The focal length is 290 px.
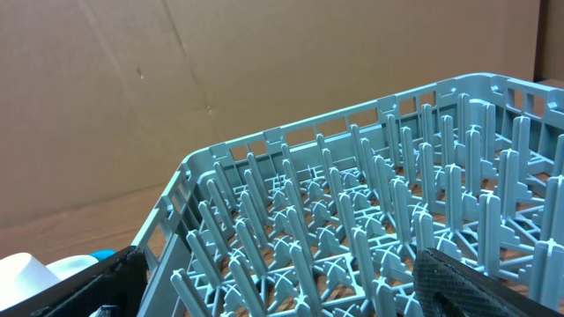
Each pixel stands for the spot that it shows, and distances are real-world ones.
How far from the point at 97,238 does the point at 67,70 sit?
33.1 cm

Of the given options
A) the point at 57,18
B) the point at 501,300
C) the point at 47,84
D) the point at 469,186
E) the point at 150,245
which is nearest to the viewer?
the point at 501,300

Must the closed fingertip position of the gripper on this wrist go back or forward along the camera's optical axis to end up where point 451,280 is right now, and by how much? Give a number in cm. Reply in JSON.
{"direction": "back", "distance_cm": 1.9}

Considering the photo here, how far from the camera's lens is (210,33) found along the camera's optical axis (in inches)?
20.90

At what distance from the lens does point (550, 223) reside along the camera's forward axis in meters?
0.234

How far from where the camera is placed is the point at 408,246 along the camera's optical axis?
0.972 feet

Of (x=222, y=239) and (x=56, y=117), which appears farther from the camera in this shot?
(x=56, y=117)

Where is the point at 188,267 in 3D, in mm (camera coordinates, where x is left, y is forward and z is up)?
(114, 354, -137)

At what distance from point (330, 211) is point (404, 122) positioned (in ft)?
0.632

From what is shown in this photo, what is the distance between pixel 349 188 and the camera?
44.3cm

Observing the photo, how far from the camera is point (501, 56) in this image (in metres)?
0.556

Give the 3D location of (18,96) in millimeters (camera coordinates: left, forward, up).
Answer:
(530, 576, 124)

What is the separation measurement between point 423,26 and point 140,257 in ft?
1.989

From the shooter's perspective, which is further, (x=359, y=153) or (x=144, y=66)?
(x=144, y=66)

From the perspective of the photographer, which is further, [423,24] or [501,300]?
[423,24]

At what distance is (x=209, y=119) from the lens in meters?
0.603

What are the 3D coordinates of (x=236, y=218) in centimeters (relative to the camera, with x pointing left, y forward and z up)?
(6.7, 44.9, -9.7)

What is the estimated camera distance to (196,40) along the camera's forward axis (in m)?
0.535

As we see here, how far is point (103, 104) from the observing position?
586mm

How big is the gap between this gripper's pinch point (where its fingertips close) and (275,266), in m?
0.254

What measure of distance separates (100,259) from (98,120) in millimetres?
311

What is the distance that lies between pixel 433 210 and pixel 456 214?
47mm

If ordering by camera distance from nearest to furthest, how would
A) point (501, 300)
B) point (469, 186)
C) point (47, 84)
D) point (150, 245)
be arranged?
point (501, 300), point (469, 186), point (150, 245), point (47, 84)

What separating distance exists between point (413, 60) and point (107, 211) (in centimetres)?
71.2

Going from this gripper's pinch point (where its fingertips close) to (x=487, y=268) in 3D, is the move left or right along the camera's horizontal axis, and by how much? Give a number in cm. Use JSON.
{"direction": "right", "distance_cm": 18.1}

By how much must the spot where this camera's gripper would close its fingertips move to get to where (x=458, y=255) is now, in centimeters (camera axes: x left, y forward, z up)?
(-16.7, 16.9, -5.7)

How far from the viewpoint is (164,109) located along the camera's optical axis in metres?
0.593
